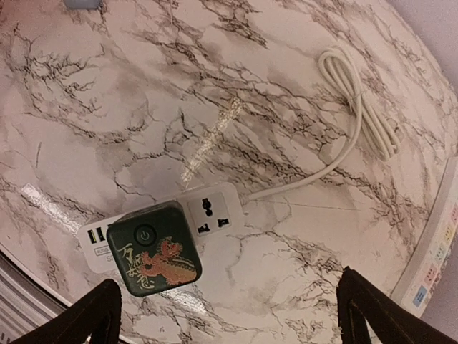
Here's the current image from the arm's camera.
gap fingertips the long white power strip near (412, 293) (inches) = 15.3
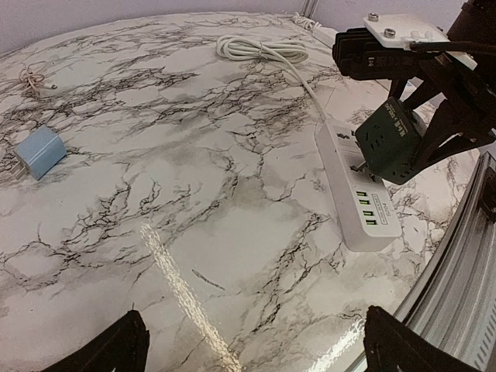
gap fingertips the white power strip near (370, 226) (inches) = 6.2
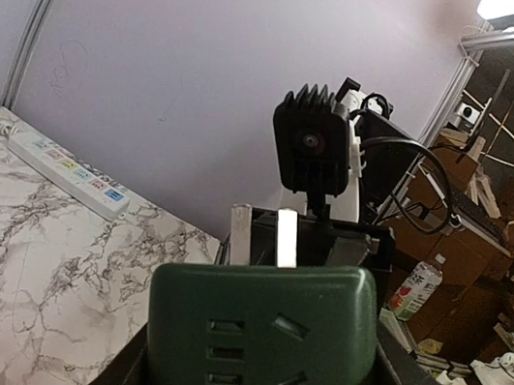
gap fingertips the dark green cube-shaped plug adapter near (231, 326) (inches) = 1.4
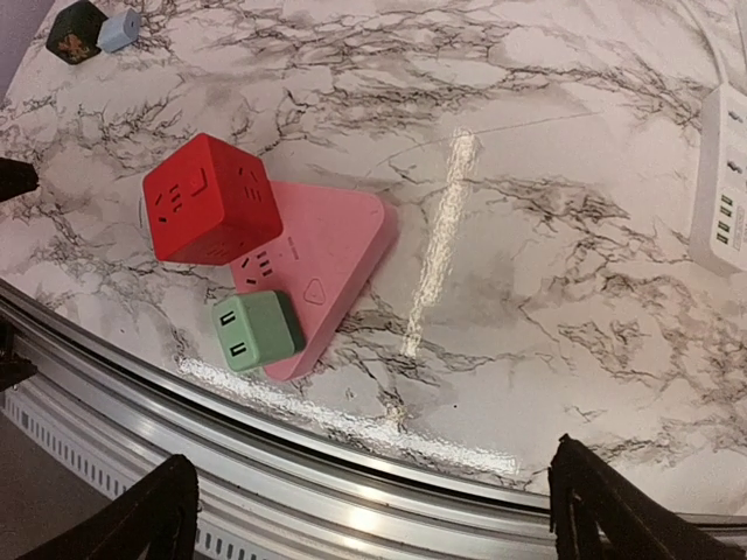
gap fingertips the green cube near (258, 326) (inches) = 5.3
